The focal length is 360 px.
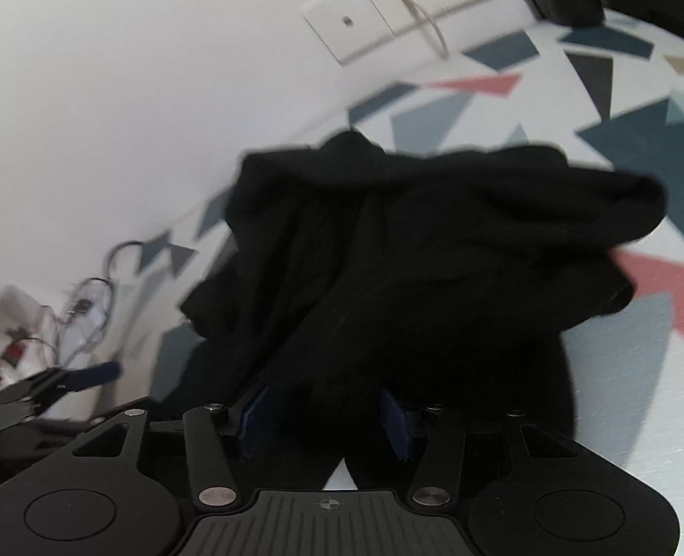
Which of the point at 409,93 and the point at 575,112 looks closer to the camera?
the point at 575,112

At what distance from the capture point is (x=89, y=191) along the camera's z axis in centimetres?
50.6

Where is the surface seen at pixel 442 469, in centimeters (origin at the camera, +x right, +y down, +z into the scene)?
(2.0, 3.6, 6.1)

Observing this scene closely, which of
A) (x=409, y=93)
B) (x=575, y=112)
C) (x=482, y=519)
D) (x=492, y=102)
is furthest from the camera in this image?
(x=409, y=93)

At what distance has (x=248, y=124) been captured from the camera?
1.557 feet

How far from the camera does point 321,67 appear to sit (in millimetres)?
426

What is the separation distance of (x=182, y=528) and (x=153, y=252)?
592mm

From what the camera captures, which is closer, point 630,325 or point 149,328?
point 630,325

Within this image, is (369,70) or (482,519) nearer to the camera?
(482,519)

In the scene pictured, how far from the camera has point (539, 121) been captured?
0.25 metres

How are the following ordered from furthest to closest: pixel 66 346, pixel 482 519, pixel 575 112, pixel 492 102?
pixel 66 346
pixel 492 102
pixel 575 112
pixel 482 519

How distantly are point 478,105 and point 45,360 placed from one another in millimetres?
960

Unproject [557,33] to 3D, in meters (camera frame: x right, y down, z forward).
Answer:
(0.274, -0.314, 0.323)

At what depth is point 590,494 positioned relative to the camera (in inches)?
1.86

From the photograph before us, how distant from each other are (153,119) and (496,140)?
17.79 inches

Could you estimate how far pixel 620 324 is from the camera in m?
0.14

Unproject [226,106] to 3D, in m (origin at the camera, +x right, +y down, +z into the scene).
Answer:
(-0.156, -0.241, 0.450)

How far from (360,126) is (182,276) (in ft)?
0.93

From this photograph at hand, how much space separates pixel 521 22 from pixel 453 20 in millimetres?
103

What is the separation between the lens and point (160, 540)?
0.128ft

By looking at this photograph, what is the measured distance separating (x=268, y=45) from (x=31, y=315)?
2.478ft

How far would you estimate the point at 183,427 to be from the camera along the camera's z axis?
0.08 metres

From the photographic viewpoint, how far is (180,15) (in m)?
0.34
